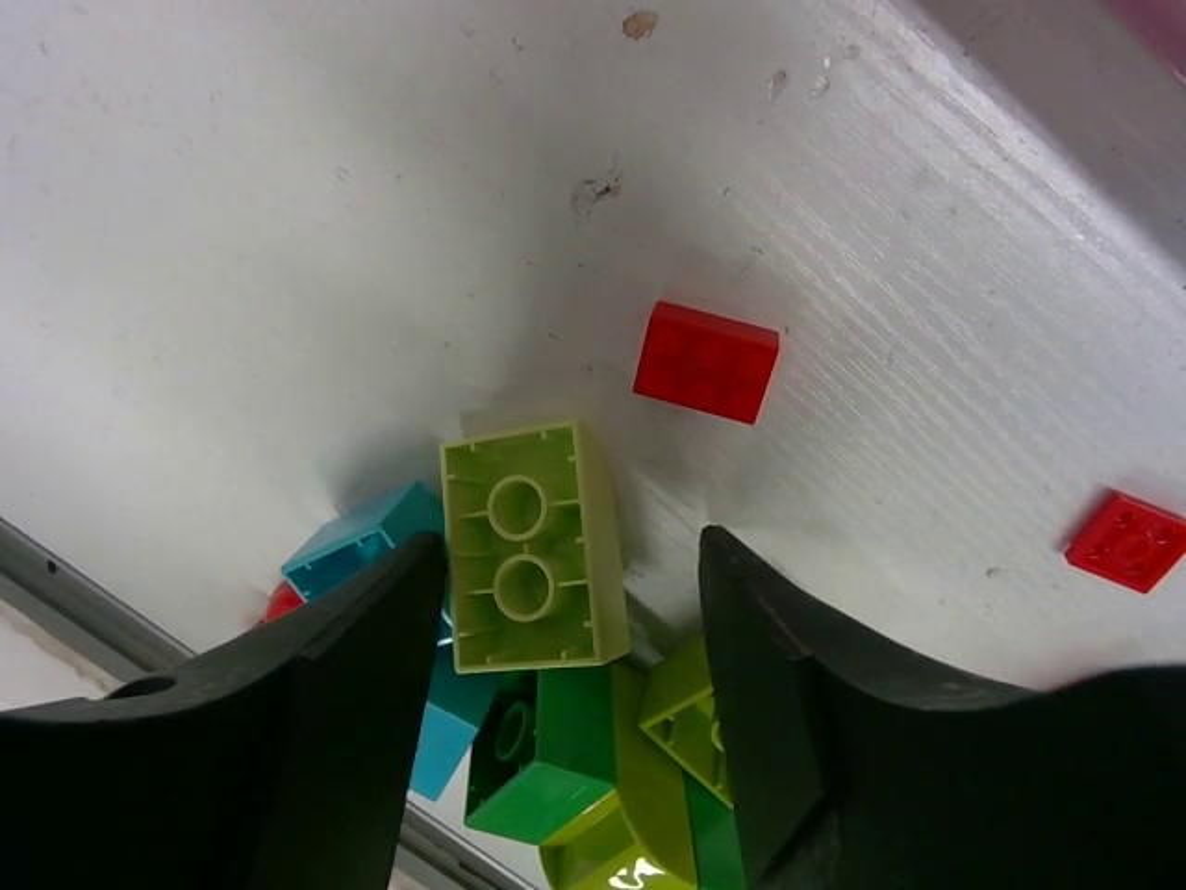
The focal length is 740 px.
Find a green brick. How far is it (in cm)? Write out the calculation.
Pixel: (538, 597)
Endpoints: (526, 430), (543, 666)
Size in the image = sqrt((543 - 526)^2 + (666 - 430)^2) = 237 px
Actual size ≈ 4.7 cm
Depth = focal length * actual size / size in the image = 740 * 4.7 / 237 = 14.7 cm
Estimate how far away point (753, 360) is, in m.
0.131
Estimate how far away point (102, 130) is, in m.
0.147
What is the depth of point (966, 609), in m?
0.154
